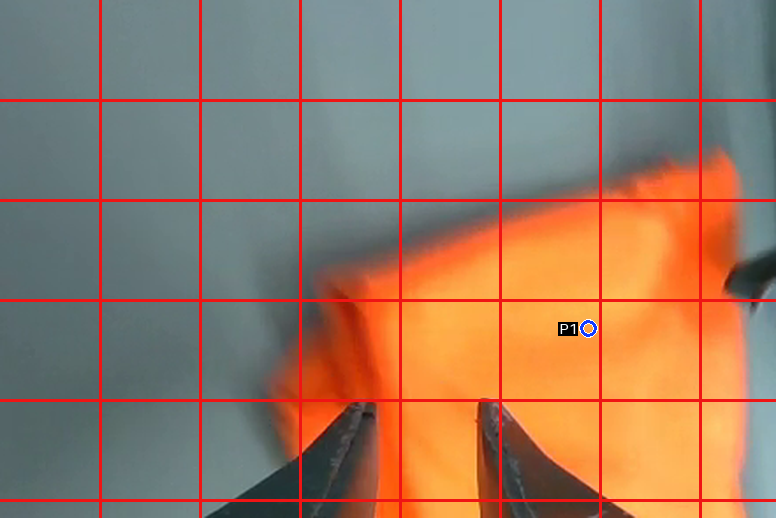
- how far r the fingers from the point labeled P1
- 10.8 cm
